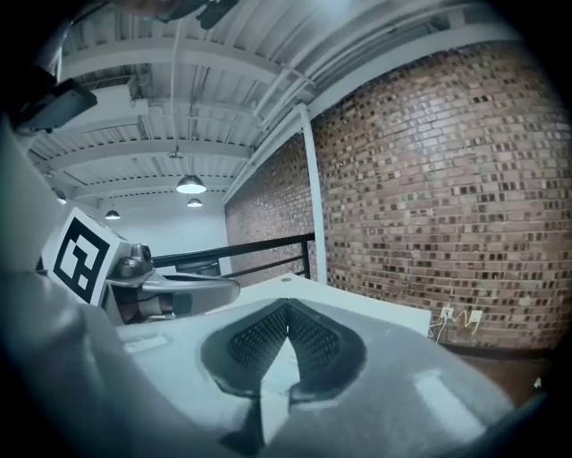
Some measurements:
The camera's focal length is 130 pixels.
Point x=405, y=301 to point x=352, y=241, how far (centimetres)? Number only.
69.2
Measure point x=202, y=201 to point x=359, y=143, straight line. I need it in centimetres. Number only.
572.8
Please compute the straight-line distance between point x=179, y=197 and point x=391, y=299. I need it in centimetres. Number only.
648.6
